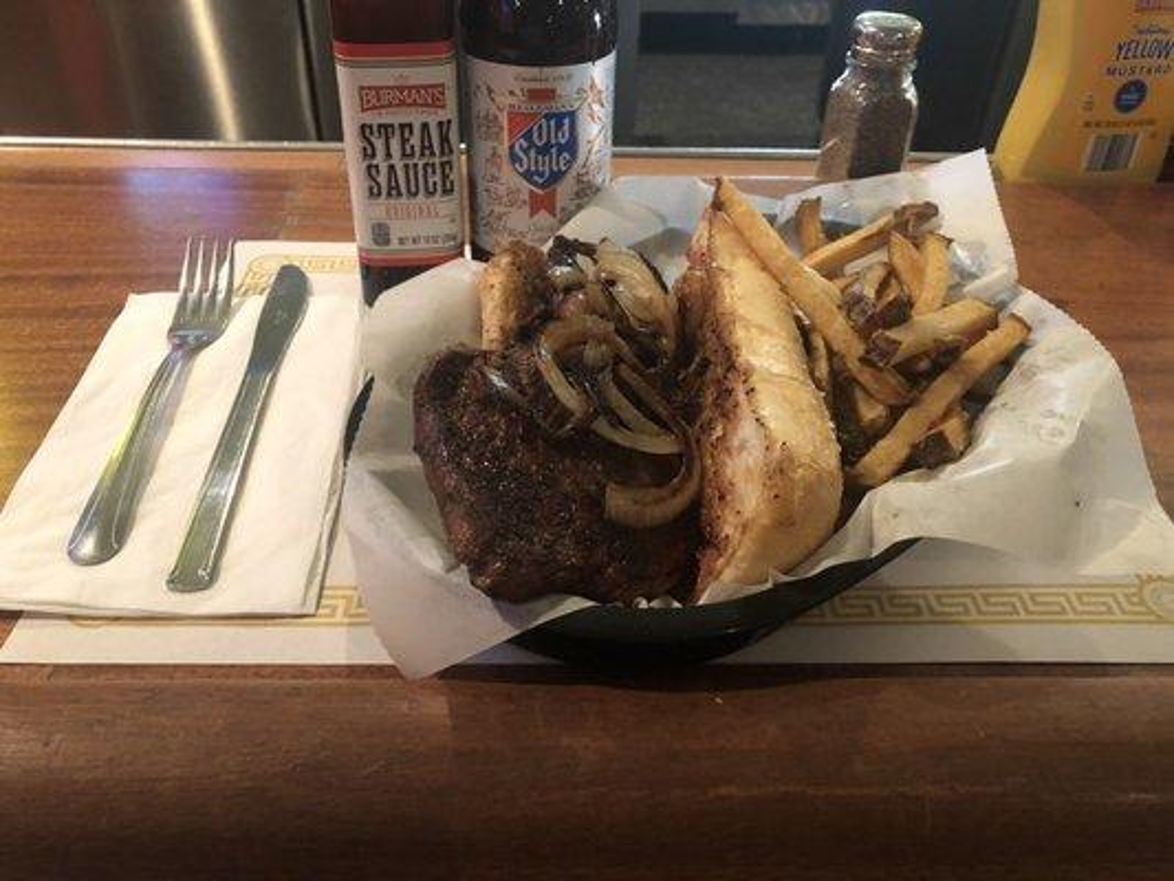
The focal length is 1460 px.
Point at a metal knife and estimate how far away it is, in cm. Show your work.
Location: (238, 434)
Endpoints: (186, 591), (296, 267)
Size in pixels = sqrt((296 - 186)^2 + (591 - 267)^2) = 342 px
Actual size: about 14.4 cm
Distance = focal length * actual size / size in pixels = 1460 * 14.4 / 342 = 61.5 cm
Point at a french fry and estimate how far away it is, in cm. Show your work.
Location: (809, 296)
Endpoints: (719, 179), (897, 404)
Size in pixels = sqrt((897 - 719)^2 + (404 - 179)^2) = 287 px
Actual size: about 11.7 cm
Distance = focal length * actual size / size in pixels = 1460 * 11.7 / 287 = 59.5 cm
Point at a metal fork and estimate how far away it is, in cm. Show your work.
Location: (157, 401)
Endpoints: (87, 564), (227, 243)
Size in pixels = sqrt((227 - 87)^2 + (564 - 243)^2) = 350 px
Actual size: about 15.1 cm
Distance = focal length * actual size / size in pixels = 1460 * 15.1 / 350 = 63.0 cm
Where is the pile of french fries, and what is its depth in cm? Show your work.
Location: (886, 333)
Endpoints: (725, 179), (963, 452)
Size in pixels = sqrt((963 - 725)^2 + (452 - 179)^2) = 362 px
Actual size: about 14.6 cm
Distance = focal length * actual size / size in pixels = 1460 * 14.6 / 362 = 58.9 cm
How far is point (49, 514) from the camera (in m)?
0.586
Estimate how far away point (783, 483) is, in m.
0.519
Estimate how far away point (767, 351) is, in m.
0.565
